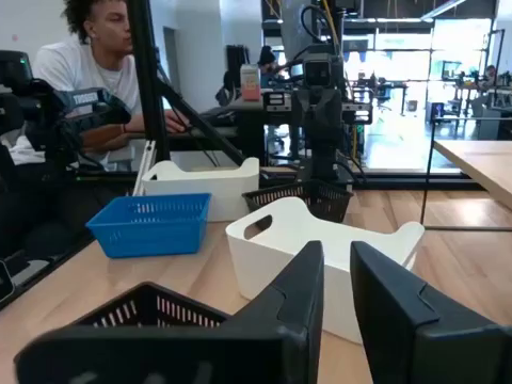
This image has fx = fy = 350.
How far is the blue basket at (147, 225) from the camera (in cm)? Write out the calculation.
Actual size ≈ 14.7 cm
Opposite edges: (91, 229), (206, 223)
Size in the image = √((206 - 91)² + (229 - 223)²) = 115 px
Depth = focal length · actual size / size in the image = 350 · 14.7 / 115 = 44.7 cm
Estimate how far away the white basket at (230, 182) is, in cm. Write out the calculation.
Actual size ≈ 17.9 cm
Opposite edges: (147, 193), (257, 189)
Size in the image = √((257 - 147)² + (193 - 189)²) = 110 px
Depth = focal length · actual size / size in the image = 350 · 17.9 / 110 = 57.0 cm
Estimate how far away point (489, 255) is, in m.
0.49
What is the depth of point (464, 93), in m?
3.50
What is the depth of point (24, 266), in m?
0.43
